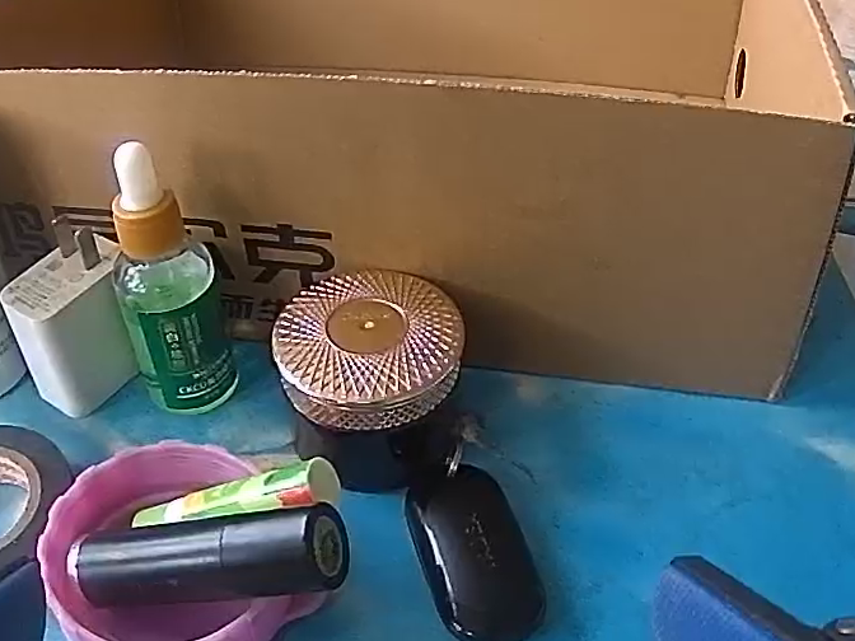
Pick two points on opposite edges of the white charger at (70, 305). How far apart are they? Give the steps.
True span ≈ 5.7 cm
Edges: (48, 252), (110, 398)
Apparent span = sqrt((110 - 48)^2 + (398 - 252)^2) = 159 px
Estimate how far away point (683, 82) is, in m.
0.458
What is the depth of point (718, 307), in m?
0.291
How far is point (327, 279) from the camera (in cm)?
32.3
